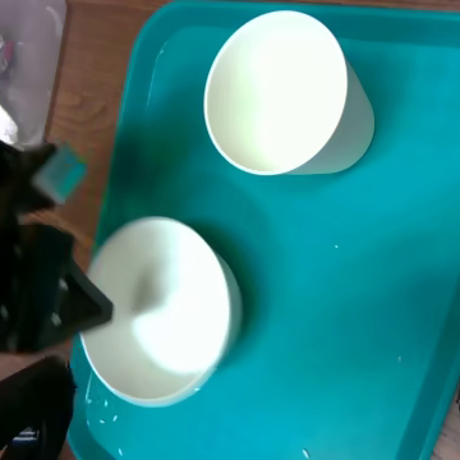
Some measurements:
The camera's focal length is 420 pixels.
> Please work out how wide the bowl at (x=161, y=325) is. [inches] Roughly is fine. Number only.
5
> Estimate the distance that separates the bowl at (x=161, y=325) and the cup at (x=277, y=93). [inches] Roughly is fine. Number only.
8
